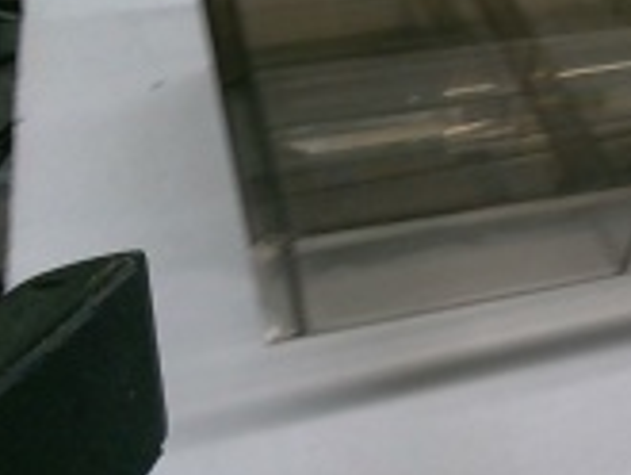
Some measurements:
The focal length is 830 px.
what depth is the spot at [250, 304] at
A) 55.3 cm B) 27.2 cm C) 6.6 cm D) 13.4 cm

B

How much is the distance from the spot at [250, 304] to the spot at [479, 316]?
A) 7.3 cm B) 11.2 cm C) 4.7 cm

A

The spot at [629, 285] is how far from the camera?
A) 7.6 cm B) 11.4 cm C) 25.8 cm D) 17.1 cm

C

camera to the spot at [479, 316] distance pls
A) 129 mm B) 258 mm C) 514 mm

B

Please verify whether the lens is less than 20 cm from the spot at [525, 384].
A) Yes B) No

B

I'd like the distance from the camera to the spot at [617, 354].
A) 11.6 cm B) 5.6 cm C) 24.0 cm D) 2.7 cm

C

